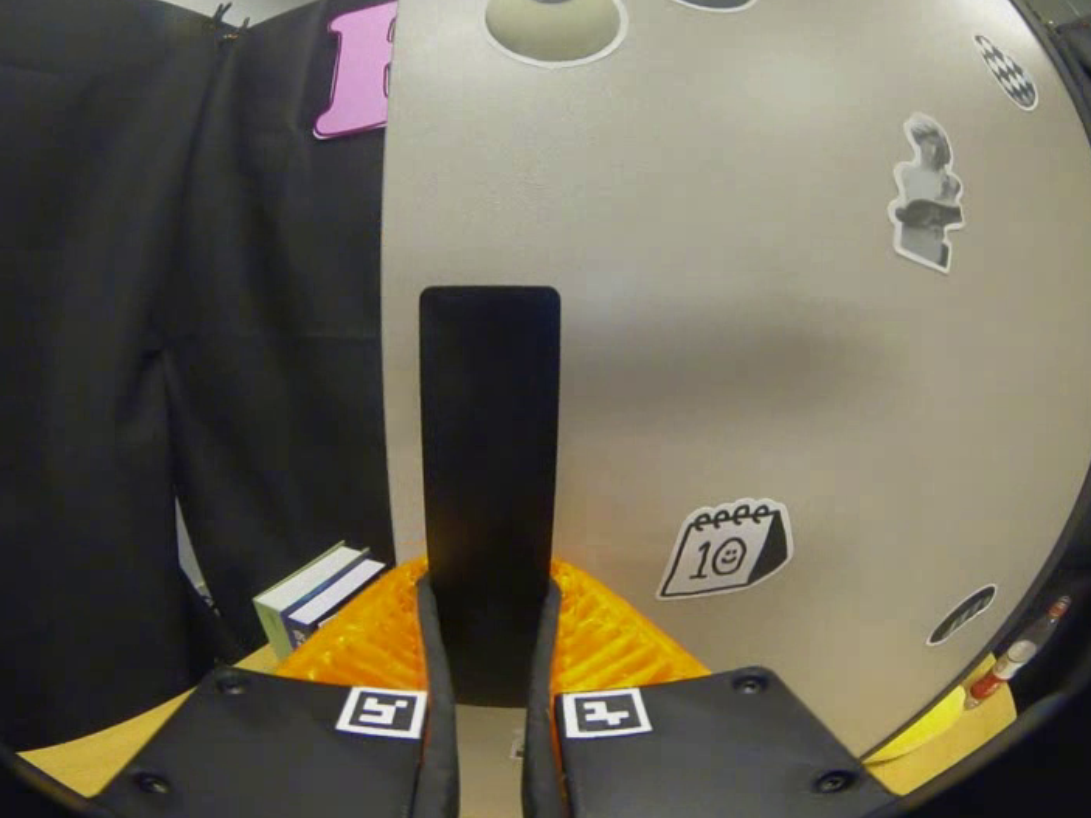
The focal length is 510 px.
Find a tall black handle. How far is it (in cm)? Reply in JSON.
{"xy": [489, 427], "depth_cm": 11.2}
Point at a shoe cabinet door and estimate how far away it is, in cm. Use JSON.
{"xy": [736, 287], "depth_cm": 13.2}
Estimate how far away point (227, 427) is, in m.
0.764
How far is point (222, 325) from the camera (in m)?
0.758
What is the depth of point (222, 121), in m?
0.770
